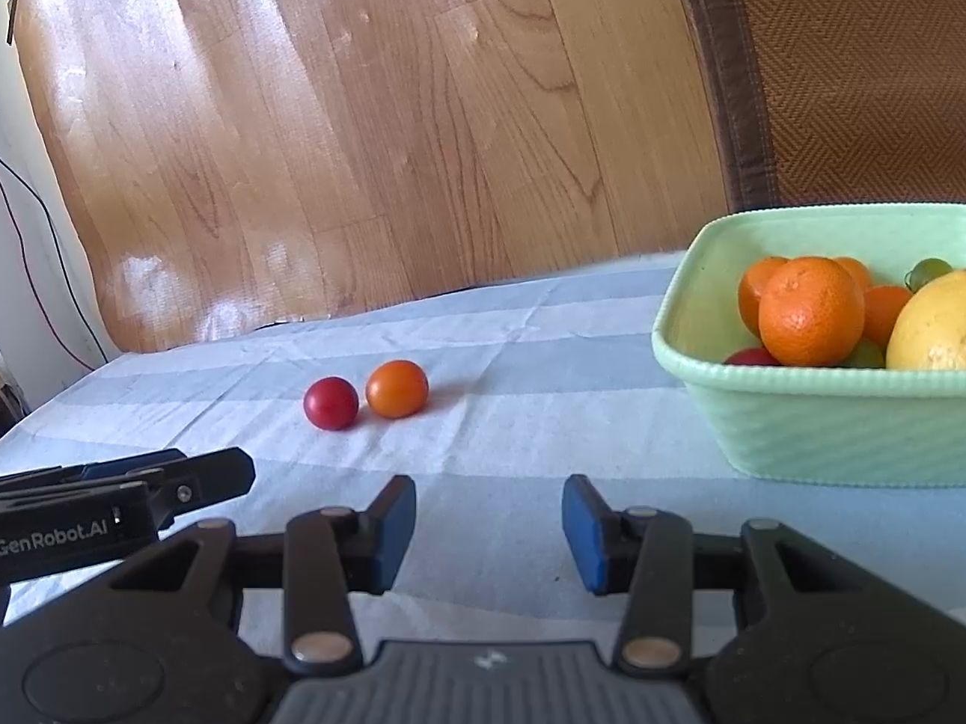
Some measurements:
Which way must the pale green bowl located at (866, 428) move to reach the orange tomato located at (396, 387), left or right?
left
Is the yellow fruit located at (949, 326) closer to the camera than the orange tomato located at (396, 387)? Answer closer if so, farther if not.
closer
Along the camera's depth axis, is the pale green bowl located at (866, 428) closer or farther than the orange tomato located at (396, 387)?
closer
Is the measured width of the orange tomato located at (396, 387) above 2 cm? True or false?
True
